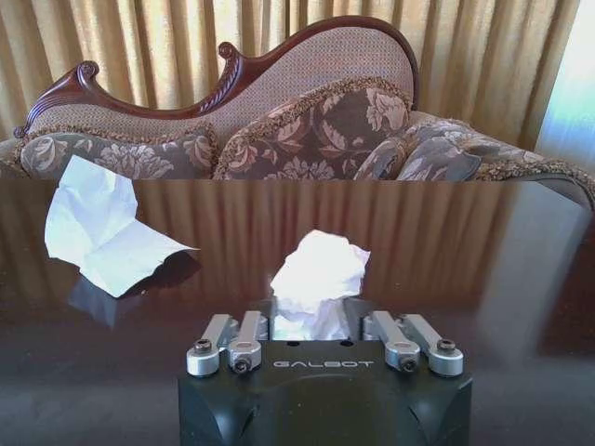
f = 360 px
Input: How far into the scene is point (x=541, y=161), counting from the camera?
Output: Depth: 33.2 in.
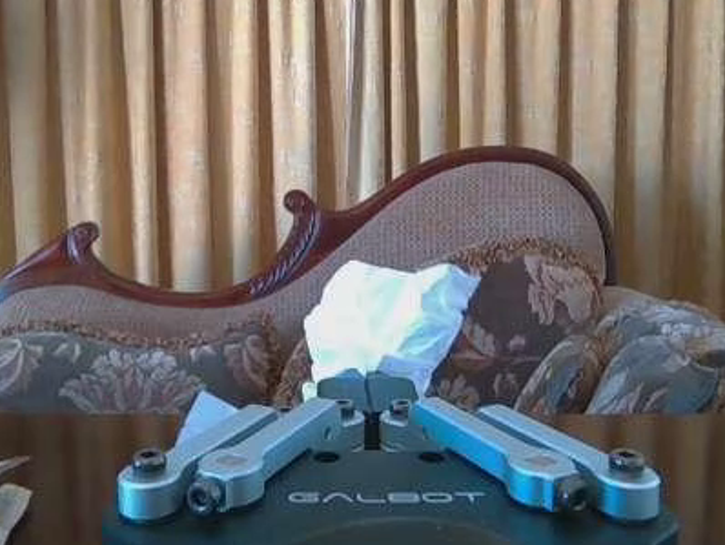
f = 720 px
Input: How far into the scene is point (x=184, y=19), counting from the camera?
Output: Depth: 88.4 in.
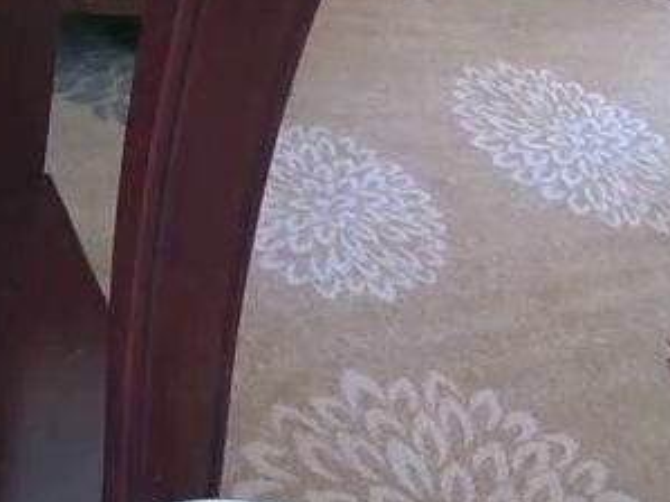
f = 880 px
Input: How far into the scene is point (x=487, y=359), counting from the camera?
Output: Depth: 37.8 in.
